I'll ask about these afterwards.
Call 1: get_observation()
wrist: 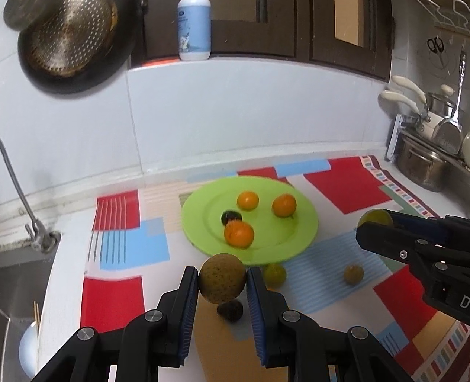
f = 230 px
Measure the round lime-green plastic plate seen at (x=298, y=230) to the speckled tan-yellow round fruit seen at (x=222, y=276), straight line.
250 mm

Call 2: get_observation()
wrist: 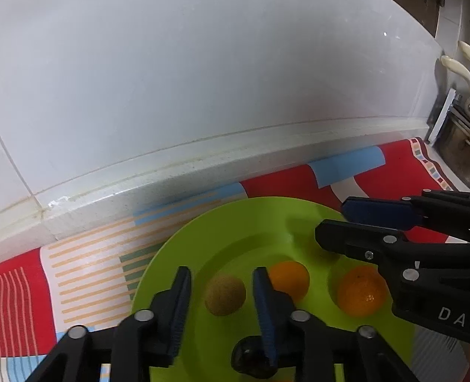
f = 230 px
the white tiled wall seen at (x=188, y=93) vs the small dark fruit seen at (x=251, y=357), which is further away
the white tiled wall

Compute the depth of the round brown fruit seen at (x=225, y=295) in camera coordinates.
133 mm

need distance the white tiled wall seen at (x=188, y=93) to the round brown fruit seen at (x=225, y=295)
143 mm

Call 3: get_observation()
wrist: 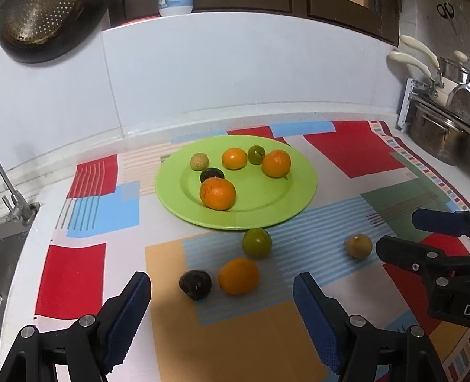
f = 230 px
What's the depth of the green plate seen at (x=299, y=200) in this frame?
259 mm

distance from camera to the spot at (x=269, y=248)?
213 mm

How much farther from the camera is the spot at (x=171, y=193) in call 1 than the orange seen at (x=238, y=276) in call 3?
242 mm

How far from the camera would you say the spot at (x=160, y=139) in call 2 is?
173 mm

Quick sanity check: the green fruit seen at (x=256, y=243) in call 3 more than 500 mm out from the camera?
nope

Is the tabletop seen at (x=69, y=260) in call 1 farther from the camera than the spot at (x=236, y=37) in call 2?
yep

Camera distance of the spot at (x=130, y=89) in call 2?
134 mm

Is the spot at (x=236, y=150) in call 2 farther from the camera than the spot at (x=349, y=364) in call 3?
yep

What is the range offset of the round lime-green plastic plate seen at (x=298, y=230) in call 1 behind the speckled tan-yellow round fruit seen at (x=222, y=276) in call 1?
228 mm

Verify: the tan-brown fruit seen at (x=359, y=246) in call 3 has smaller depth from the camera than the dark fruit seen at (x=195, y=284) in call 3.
nope

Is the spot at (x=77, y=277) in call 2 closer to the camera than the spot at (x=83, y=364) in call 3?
nope

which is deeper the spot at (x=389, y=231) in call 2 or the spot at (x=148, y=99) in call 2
the spot at (x=148, y=99) in call 2

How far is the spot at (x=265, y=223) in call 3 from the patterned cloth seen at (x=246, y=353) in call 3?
127 mm

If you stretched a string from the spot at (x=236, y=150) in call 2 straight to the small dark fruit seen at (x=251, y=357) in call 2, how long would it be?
168 mm

